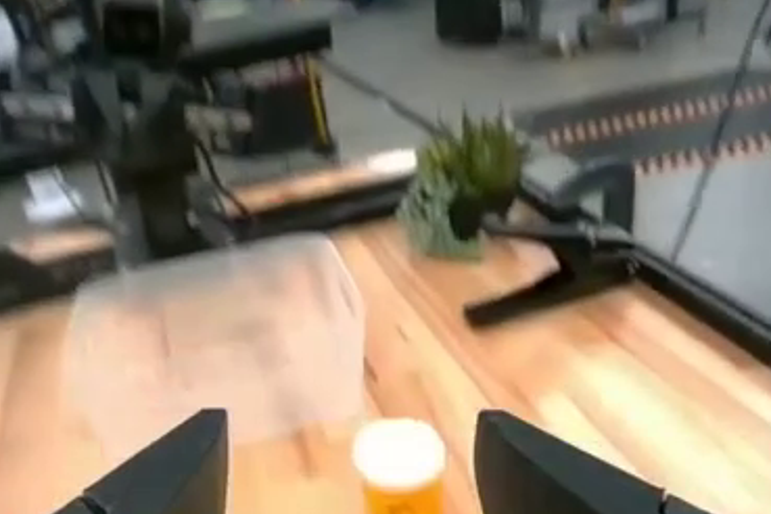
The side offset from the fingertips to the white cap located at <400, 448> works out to 42 mm to the right.
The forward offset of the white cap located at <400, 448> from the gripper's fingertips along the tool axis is 207 mm.
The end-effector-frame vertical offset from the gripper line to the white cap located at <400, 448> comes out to 127 mm down.
